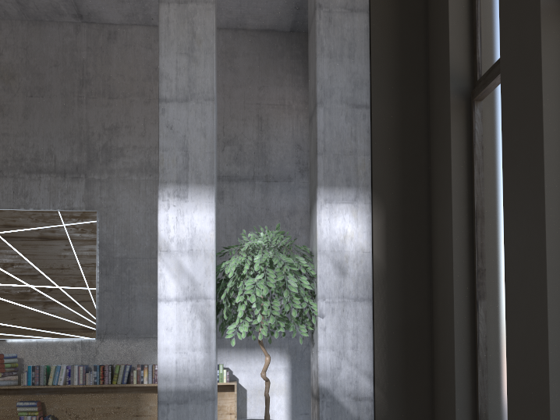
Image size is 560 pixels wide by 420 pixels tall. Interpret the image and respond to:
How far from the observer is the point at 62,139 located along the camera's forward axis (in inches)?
334

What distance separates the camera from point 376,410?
482 centimetres

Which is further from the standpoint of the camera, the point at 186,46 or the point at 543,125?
the point at 186,46

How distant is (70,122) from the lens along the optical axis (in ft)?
27.9

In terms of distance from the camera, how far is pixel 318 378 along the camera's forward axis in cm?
484

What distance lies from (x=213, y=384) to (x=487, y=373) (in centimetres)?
190

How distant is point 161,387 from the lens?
4.76 m

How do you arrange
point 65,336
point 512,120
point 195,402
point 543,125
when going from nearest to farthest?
point 543,125 < point 512,120 < point 195,402 < point 65,336

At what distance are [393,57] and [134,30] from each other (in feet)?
14.6

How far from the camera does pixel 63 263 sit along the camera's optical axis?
8183 millimetres

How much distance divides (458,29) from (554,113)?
5.62 feet

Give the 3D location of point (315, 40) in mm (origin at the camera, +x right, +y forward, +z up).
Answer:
(269, 5288, 1240)

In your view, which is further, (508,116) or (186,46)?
(186,46)

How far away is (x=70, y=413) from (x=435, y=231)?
16.9ft

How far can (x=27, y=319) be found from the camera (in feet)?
26.3

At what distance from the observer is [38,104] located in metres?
8.53

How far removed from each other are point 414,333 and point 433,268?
50 cm

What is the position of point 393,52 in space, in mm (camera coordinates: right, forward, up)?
(856, 5302, 1168)

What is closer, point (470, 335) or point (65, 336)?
point (470, 335)

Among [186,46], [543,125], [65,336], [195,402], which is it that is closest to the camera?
[543,125]

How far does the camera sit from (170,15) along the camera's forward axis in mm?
5238

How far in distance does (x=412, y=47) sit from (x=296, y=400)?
455 centimetres

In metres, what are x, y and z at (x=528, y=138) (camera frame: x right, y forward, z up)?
(1.24, 3.44, 0.35)
